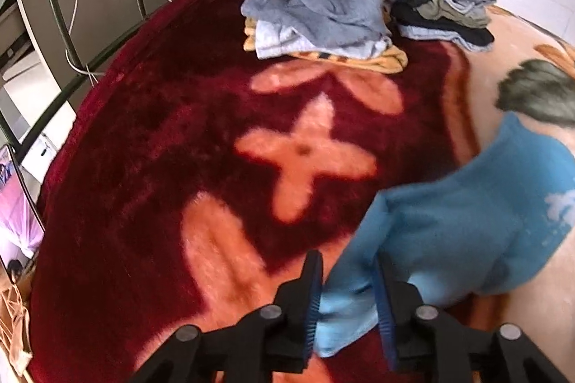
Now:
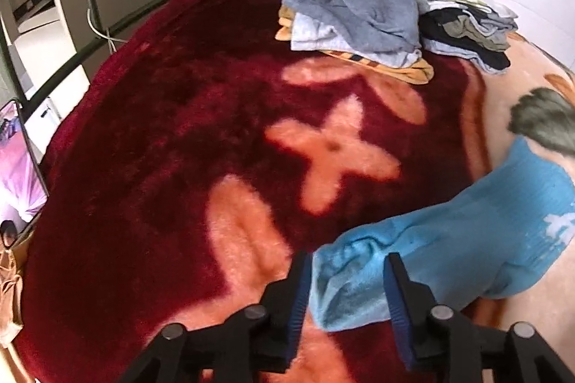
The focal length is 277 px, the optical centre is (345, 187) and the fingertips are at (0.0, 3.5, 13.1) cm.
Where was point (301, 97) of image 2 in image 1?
[270, 104]
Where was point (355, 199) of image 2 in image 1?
[328, 202]
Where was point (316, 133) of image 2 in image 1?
[286, 138]
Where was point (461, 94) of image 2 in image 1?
[442, 76]
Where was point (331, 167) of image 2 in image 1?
[302, 171]
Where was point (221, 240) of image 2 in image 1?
[196, 257]
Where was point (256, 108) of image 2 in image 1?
[225, 121]
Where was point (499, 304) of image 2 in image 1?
[499, 300]
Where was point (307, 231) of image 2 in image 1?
[279, 240]
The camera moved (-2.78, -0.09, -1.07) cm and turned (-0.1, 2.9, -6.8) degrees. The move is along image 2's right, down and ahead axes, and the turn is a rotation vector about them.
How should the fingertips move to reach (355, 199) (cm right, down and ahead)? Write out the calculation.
Match in image 1: (328, 202)
Lens distortion: small
With the camera's turn undone = (328, 202) rotated by (0.1, -2.9, 6.8) degrees = (312, 199)
Parallax in x = 312 - 355 = -43 px
Pixels from centre = 312 - 345 = -33 px
Depth = (focal length × move right - pixels from centre × move ahead) / parallax = (277 × (-2.78) - (-33) × (-1.07)) / (-43) = (-770.06 - 35.31) / (-43) = -805.37 / (-43) = 18.7 cm
Right of the camera = (x - centre x) × depth / focal length = (355 - 345) × 18.7 / 277 = 0.7 cm
Down from the camera = (y - centre y) × depth / focal length = (199 - 187) × 18.7 / 277 = 0.8 cm
Offset = (right, down, depth) - fingertips = (0.7, 0.8, 18.7) - (0.0, 3.5, 13.1) = (0.7, -2.7, 5.6) cm
Between the fingers? no
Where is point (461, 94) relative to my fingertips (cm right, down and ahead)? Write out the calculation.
Match in image 1: (442, 76)
Lens distortion: too large to triangulate
Depth ≈ 26.9 cm
Right of the camera ≈ 12.6 cm
Down from the camera ≈ -10.1 cm
Offset = (right, down, depth) - fingertips = (12.6, -10.1, 26.9) - (0.0, 3.5, 13.1) = (12.6, -13.6, 13.8) cm
Between the fingers? no
